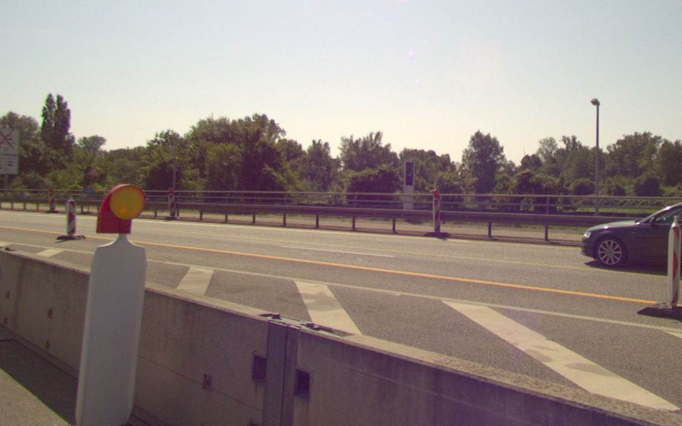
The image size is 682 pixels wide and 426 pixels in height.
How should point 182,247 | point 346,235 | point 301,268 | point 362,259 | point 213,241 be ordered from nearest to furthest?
point 301,268
point 362,259
point 182,247
point 213,241
point 346,235

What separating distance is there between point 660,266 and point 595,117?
420 inches

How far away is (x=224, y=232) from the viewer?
23.0 meters

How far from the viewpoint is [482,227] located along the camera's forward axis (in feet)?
73.1

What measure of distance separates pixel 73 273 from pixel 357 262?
5722 mm

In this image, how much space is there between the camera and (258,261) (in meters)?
14.5

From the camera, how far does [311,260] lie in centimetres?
1439

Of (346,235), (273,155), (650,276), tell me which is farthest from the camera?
(273,155)

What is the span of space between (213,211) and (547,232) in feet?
54.0

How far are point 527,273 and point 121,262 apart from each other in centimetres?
912

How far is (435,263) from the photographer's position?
43.7ft

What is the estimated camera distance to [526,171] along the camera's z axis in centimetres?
2327

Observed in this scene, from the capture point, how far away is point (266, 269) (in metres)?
13.2

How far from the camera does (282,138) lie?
3784 cm

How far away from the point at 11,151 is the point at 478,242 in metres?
51.9

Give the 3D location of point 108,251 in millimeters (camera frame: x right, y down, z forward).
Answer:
(-6007, 940, 17146)

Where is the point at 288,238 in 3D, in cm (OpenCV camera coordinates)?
(-161, 78, 2013)

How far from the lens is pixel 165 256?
629 inches

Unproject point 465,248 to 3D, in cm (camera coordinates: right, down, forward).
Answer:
(338, 95, 1624)

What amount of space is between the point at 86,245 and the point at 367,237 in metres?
8.24

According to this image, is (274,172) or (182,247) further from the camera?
(274,172)

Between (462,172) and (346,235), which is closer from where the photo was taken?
(346,235)

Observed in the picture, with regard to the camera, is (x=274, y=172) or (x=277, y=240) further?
(x=274, y=172)
